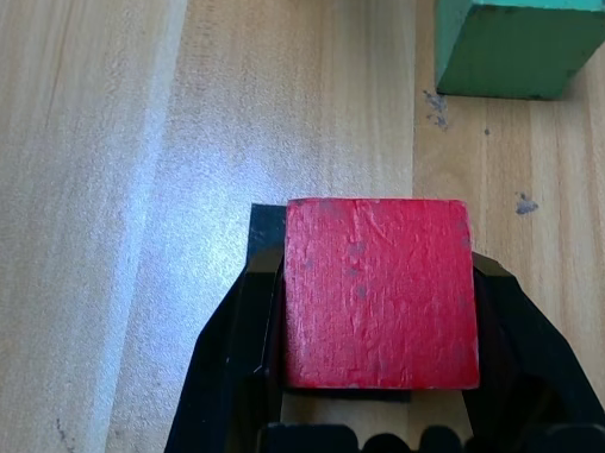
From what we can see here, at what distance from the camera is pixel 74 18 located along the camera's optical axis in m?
0.174

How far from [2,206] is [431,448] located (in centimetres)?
15.0

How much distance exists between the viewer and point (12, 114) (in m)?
0.163

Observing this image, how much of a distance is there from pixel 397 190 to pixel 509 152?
40mm

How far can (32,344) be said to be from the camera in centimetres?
13.9

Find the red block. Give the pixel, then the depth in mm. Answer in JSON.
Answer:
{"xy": [380, 291], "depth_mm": 100}

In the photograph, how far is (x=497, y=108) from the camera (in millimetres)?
156

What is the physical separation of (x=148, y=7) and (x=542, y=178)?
0.491 ft

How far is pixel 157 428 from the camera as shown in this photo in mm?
130

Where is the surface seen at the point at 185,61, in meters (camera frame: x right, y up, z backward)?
(-0.040, 0.057, -0.167)

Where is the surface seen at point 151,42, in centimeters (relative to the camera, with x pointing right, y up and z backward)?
(-5.3, 6.5, -17.0)

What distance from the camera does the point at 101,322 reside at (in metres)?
0.140

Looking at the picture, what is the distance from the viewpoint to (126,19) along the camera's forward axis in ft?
0.568

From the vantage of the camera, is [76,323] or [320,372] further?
[76,323]

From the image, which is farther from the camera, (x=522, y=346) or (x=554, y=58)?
(x=554, y=58)

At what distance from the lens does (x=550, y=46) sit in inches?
5.24

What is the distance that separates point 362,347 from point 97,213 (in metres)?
0.098
